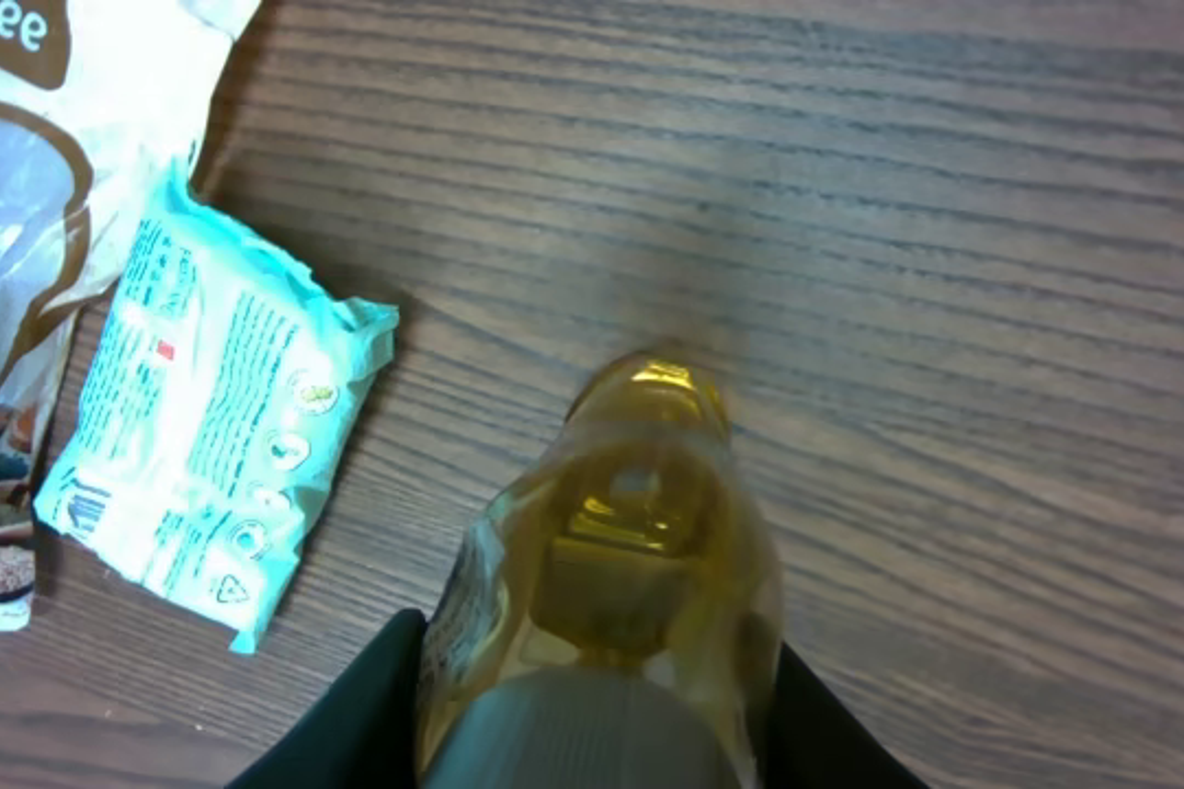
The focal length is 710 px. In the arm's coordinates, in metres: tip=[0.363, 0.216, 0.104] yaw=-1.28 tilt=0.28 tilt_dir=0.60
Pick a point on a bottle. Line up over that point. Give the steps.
Bottle: pixel (606, 621)
Where the gripper would land: (640, 452)
Offset right in the image ≈ 0.003 m
Offset up in the image ≈ 0.013 m (measured parallel to the ground, though from here the point appears below the landing spot)
Image right, in the arm's axes = (cos(yaw), sin(yaw)) = (cos(-1.28), sin(-1.28)) = (0.287, -0.958)
Image up, in the arm's axes = (-sin(yaw), cos(yaw)) = (0.958, 0.287)
Move = offset right × image right + offset up × image up = 0.003 × (0.287, -0.958) + 0.013 × (0.958, 0.287) = (0.013, 0.001) m
Goal = tip + move = (0.363, 0.216) + (0.013, 0.001) = (0.376, 0.217) m
Length of the move = √(0.013² + 0.001²) = 0.013 m
Lined up to begin with (within 0.02 m)? 0.013 < 0.02, so yes
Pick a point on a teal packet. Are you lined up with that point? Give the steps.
Teal packet: pixel (237, 362)
Where the gripper would land: (640, 452)
Offset right in the image ≈ -0.101 m
Offset up in the image ≈ 0.028 m
Image right, in the arm's axes = (cos(yaw), sin(yaw)) = (cos(-1.28), sin(-1.28)) = (0.287, -0.958)
Image up, in the arm's axes = (-sin(yaw), cos(yaw)) = (0.958, 0.287)
Move = offset right × image right + offset up × image up = -0.101 × (0.287, -0.958) + 0.028 × (0.958, 0.287) = (-0.002, 0.105) m
Goal = tip + move = (0.363, 0.216) + (-0.002, 0.105) = (0.361, 0.321) m
Length of the move = √((-0.002)² + 0.105²) = 0.105 m
Lined up (within 0.02 m)? 0.105 ≥ 0.02, so no
